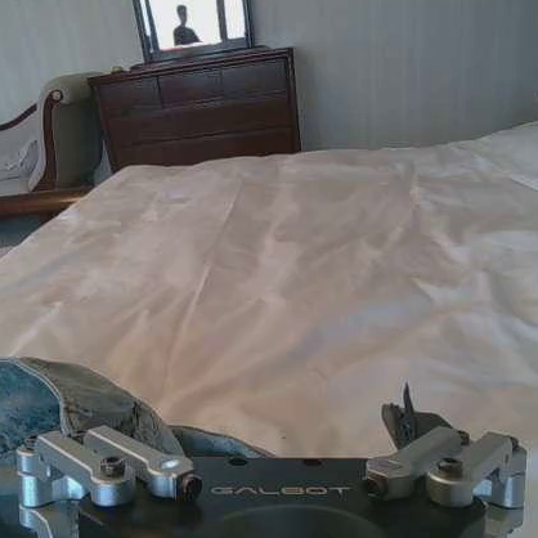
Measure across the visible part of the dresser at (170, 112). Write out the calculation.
True size ≈ 113.1 cm
Edges: (101, 120), (296, 98)
Apparent size = √((296 - 101)² + (120 - 98)²) = 196 px
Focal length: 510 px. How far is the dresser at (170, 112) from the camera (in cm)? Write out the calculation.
Distance from the camera = focal length · true size / apparent size = 510 · 113.1 / 196 = 294.3 cm
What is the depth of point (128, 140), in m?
2.977
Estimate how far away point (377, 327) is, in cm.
59.0
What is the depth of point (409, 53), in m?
3.058
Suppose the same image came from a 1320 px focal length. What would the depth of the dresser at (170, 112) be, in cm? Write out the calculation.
Distance from the camera = focal length · true size / apparent size = 1320 · 113.1 / 196 = 761.7 cm
